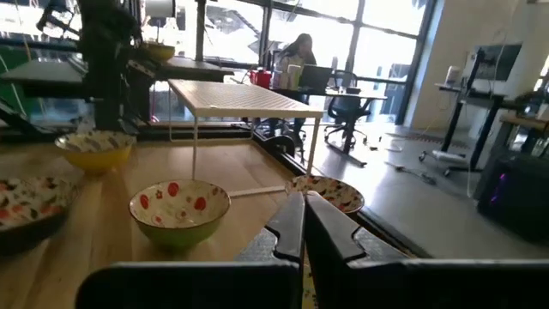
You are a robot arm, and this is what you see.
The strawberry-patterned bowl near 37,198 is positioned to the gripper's left.
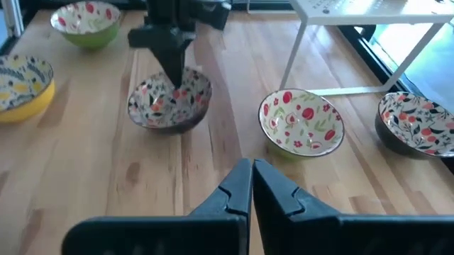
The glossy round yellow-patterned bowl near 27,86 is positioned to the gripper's left.
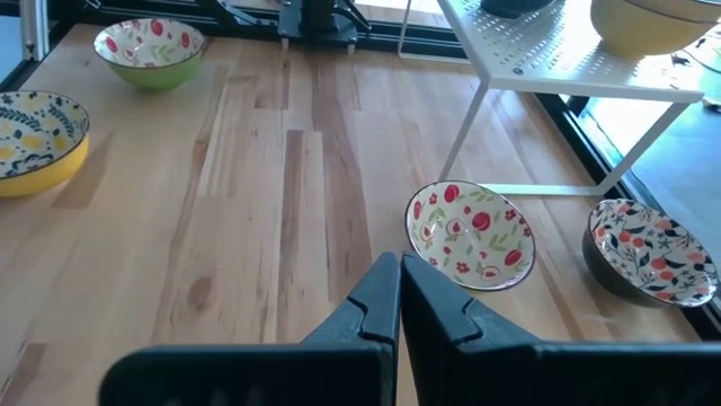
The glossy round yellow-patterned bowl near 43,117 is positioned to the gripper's left.
